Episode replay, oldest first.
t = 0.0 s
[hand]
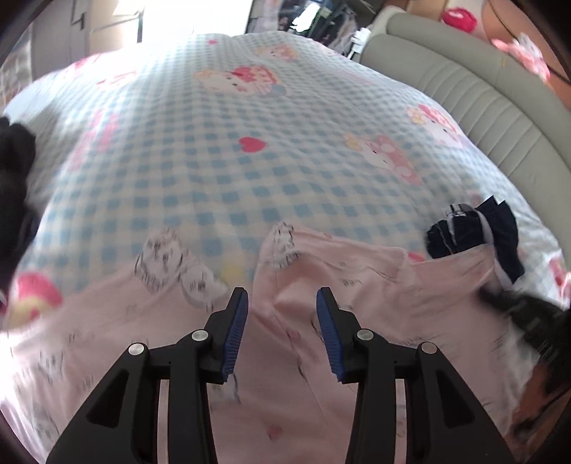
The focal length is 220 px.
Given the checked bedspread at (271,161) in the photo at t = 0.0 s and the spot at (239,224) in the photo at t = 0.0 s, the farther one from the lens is the checked bedspread at (271,161) in the photo at t = 0.0 s.
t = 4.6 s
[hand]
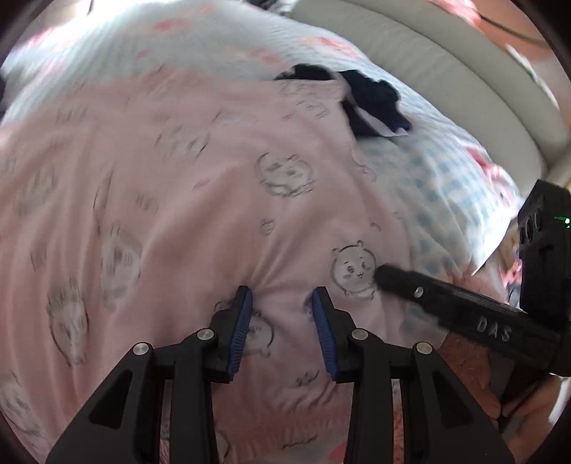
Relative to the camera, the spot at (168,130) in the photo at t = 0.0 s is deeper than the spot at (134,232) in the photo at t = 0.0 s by 91mm.
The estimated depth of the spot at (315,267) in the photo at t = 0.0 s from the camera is 164mm.
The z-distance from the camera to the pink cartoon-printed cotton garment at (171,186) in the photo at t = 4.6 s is 127mm.
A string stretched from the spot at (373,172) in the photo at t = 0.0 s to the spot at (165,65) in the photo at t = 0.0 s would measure 575mm.
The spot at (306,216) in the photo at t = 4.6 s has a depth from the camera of 140mm.
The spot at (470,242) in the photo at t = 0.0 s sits 203mm from the camera.
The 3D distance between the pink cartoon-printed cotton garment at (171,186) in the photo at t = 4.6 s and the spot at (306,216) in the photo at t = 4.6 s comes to 90mm.
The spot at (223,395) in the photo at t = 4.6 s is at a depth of 85mm.
